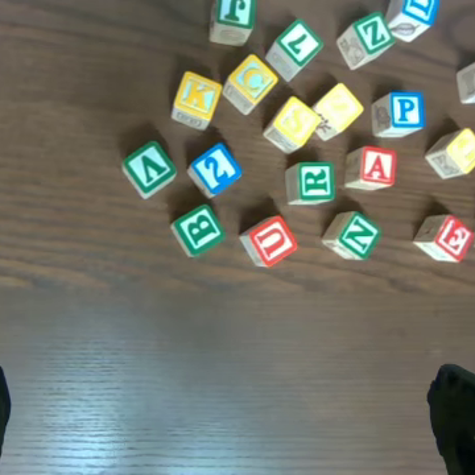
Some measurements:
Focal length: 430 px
(1) Of the gripper's right or left sides in the wrist camera view, which one lacks the wooden block @ (x=366, y=40)?
Solution: Left.
(2) Which side of the photo, top or bottom, should a crop start from so that the cube @ (x=214, y=169) disappears before the wooden block @ (x=366, y=40)?
Solution: Bottom.
(3) Cutting a strip off one side of this photo to lose the wooden block @ (x=366, y=40) but keep the cube @ (x=214, y=169), which side should I cut, right or left?
Solution: Right.
